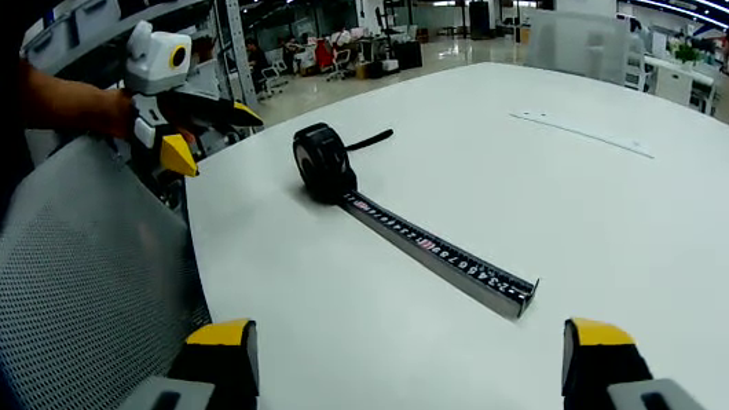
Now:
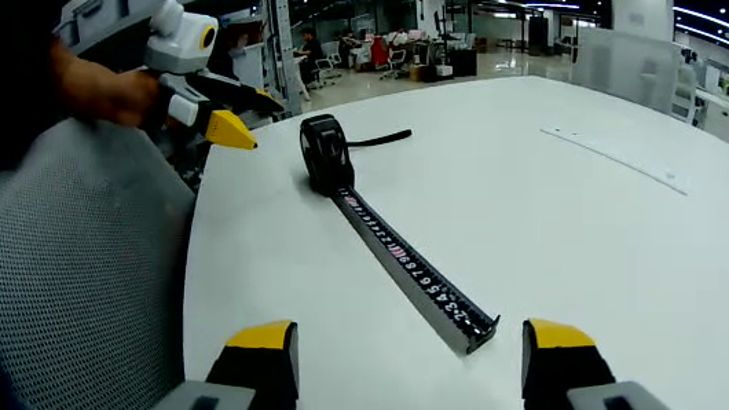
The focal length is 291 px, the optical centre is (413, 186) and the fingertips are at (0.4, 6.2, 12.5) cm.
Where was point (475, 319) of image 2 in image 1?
[517, 286]
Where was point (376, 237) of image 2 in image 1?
[400, 235]
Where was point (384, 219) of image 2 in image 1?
[401, 217]
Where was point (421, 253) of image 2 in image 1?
[449, 241]
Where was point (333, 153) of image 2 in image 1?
[336, 161]
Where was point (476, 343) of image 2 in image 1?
[525, 306]
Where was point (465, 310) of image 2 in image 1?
[506, 281]
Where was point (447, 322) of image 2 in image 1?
[495, 295]
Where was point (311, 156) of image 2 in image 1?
[310, 166]
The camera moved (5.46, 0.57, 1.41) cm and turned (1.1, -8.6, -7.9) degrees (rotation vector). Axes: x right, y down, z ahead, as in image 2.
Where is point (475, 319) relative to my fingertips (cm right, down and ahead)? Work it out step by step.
Match in image 1: (517, 286)
Lens distortion: small
Without the rotation = (517, 286) rotated by (-1.1, 8.6, 7.9) degrees = (554, 317)
Parallax in x = 554 - 475 = 79 px
Pixels from centre = 554 - 413 = 141 px
Depth = (focal length · move right - pixels from centre · move ahead) / parallax = (291 · 5.46 - 141 · 1.41) / 79 = (1588.86 - 198.81) / 79 = 1390.05 / 79 = 17.6 cm
Right of the camera ≈ 4.1 cm
Down from the camera ≈ 8.8 cm
Offset = (right, down, depth) - fingertips = (4.1, 8.8, 17.6) - (0.4, 6.2, 12.5) = (3.7, 2.6, 5.1) cm
Between the fingers? no
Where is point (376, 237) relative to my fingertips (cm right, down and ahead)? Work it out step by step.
Match in image 1: (400, 235)
Lens distortion: small
Without the rotation = (400, 235) rotated by (-1.1, 8.6, 7.9) degrees = (437, 242)
Parallax in x = 437 - 376 = 61 px
Pixels from centre = 437 - 413 = 24 px
Depth = (focal length · move right - pixels from centre · move ahead) / parallax = (291 · 5.46 - 24 · 1.41) / 61 = (1588.86 - 33.84) / 61 = 1555.02 / 61 = 25.5 cm
Right of the camera = (x - centre x) · depth / focal length = (376 - 413) · 25.5 / 291 = -3.2 cm
Down from the camera = (y - centre y) · depth / focal length = (237 - 186) · 25.5 / 291 = 4.5 cm
Offset = (right, down, depth) - fingertips = (-3.2, 4.5, 25.5) - (0.4, 6.2, 12.5) = (-3.6, -1.7, 13.0) cm
Between the fingers? no
